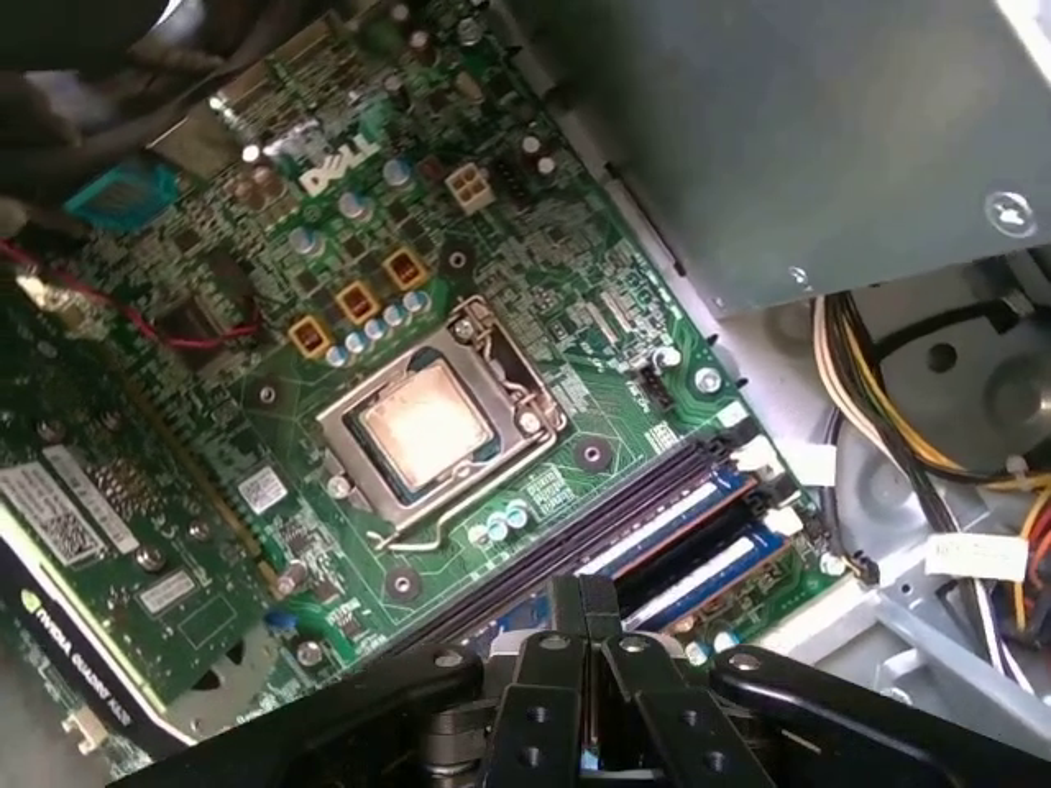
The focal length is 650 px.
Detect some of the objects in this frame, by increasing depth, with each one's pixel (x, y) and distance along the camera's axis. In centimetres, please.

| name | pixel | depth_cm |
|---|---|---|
| blue RAM module | [759, 545] | 18.6 |
| blue RAM module | [720, 488] | 18.8 |
| red wire | [17, 255] | 19.4 |
| blue RAM module | [485, 642] | 19.8 |
| green computer motherboard | [380, 339] | 20.6 |

